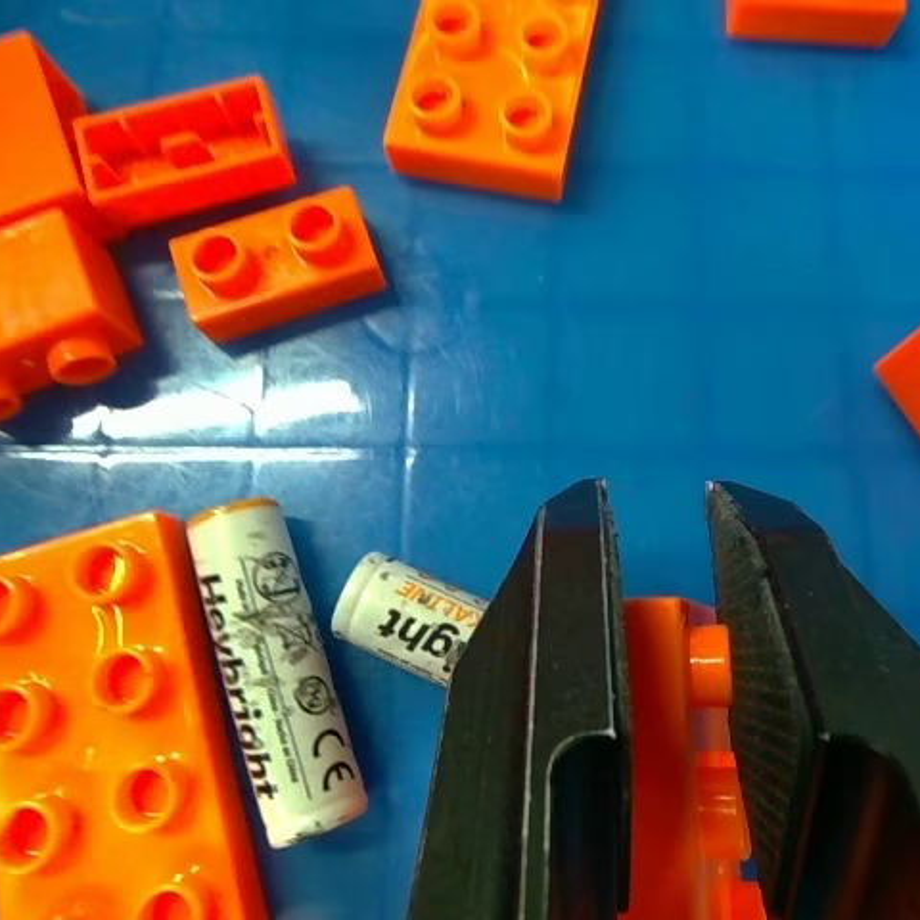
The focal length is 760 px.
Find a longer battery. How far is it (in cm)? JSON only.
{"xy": [276, 671], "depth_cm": 10.6}
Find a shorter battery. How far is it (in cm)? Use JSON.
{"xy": [409, 618], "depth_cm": 11.0}
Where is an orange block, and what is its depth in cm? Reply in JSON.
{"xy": [679, 664], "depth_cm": 8.7}
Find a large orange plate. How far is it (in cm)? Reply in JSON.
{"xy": [83, 736], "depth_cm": 10.1}
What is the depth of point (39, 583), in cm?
10.5
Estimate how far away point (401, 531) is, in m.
0.123
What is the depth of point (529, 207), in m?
0.138
